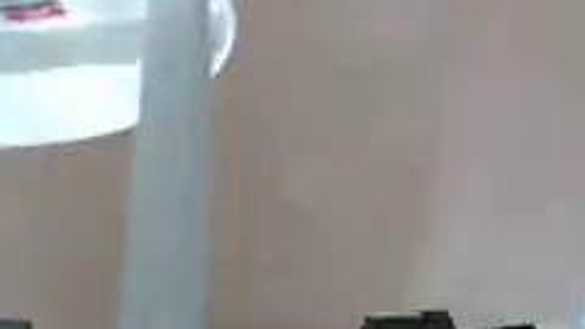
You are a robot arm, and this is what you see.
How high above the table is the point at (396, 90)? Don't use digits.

Zero centimetres

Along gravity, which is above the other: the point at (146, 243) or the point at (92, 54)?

The point at (146, 243)

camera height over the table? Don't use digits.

Fifteen centimetres

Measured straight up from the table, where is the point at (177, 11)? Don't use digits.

Four centimetres

